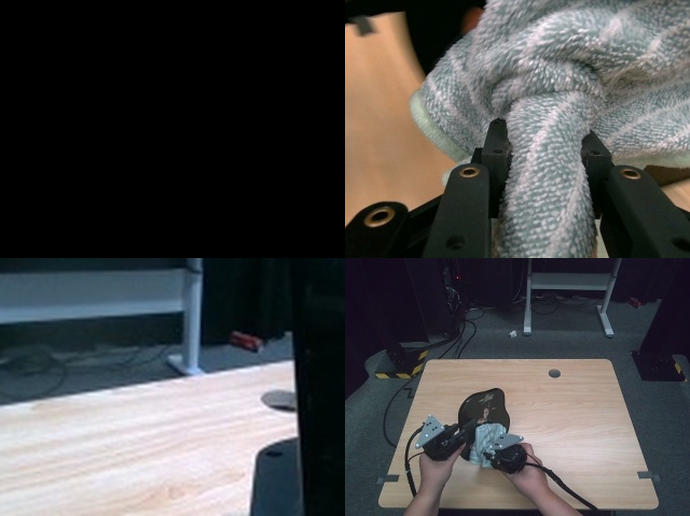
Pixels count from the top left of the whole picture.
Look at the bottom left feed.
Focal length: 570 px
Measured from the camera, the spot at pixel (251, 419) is 51.6 centimetres away.
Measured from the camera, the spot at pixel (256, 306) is 238.9 centimetres away.
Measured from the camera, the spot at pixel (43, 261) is 183.0 centimetres away.
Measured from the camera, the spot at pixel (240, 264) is 229.3 centimetres away.
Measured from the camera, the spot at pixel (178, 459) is 45.1 centimetres away.
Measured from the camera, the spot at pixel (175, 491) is 41.1 centimetres away.
